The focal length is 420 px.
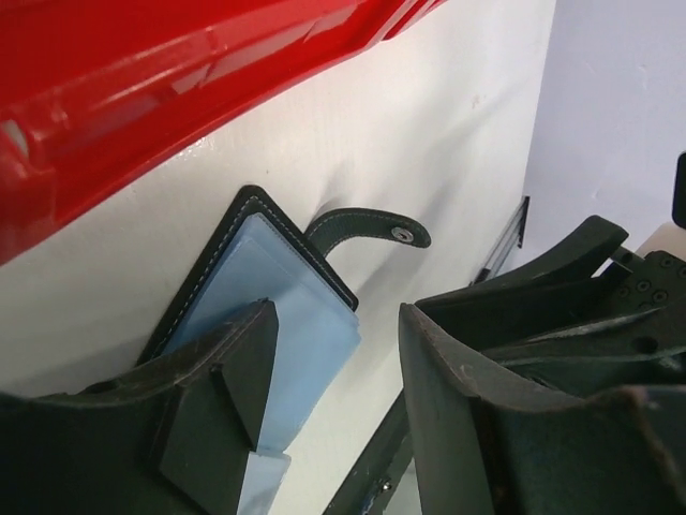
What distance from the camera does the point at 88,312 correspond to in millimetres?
103

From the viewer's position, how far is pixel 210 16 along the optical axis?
66mm

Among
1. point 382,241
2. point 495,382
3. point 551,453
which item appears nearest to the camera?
point 551,453

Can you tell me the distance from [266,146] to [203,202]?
0.030 meters

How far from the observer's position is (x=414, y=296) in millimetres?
313

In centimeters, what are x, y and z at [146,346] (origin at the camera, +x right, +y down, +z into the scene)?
(-5.5, 2.3, 12.0)

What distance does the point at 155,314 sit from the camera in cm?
11.9

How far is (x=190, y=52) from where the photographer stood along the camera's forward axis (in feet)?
0.211

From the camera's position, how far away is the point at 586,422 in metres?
0.037

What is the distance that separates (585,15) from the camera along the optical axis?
20.47 inches

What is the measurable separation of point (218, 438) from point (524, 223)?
68.4 cm

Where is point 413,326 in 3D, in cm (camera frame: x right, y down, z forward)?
(2.0, 1.7, 11.5)

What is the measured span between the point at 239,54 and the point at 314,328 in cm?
13.1

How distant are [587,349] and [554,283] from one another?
0.055 meters

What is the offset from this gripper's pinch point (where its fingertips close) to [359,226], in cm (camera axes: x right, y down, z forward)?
(1.2, -3.2, 2.9)

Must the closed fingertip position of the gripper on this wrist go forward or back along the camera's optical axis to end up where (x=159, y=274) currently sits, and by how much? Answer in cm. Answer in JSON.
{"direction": "back", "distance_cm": 3.2}

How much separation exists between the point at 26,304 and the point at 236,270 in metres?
0.060

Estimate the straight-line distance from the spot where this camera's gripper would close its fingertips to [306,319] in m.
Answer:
0.033

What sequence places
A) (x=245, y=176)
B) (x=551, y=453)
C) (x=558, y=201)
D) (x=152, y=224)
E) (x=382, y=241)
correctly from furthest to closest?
(x=558, y=201)
(x=382, y=241)
(x=245, y=176)
(x=152, y=224)
(x=551, y=453)

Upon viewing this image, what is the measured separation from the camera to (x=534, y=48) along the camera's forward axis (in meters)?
0.445

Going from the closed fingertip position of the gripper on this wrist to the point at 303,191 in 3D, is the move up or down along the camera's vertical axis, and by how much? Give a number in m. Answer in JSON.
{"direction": "up", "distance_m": 0.044}

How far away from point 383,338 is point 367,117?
0.149 meters

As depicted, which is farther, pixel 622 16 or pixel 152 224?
pixel 622 16

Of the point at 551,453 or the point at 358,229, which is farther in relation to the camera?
the point at 358,229

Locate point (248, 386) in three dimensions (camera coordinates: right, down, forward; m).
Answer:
(-0.025, 0.033, 0.114)

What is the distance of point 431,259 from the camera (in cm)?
32.4

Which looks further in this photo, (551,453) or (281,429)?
(281,429)
